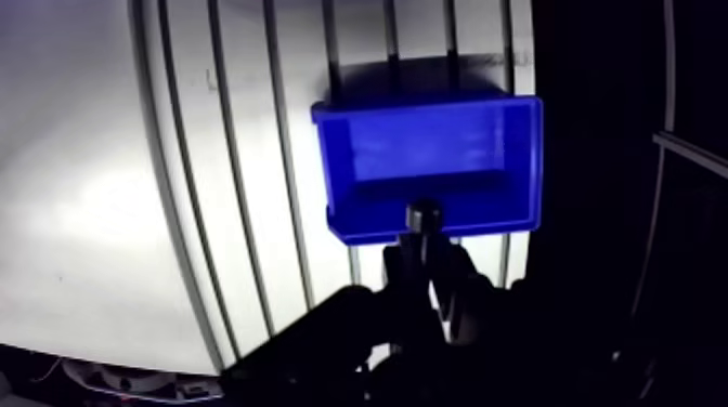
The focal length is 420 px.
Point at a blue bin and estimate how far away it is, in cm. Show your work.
Position in the image: (451, 152)
Endpoints: (325, 174), (541, 165)
Apparent span = √((541 − 325)² + (174 − 165)²) = 216 px
Real span ≈ 16.9 cm
Distance = focal length × real span ÷ apparent span = 420 × 16.9 ÷ 216 = 32.9 cm
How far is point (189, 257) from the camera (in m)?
0.414
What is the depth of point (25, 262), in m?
0.423
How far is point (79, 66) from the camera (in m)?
0.329
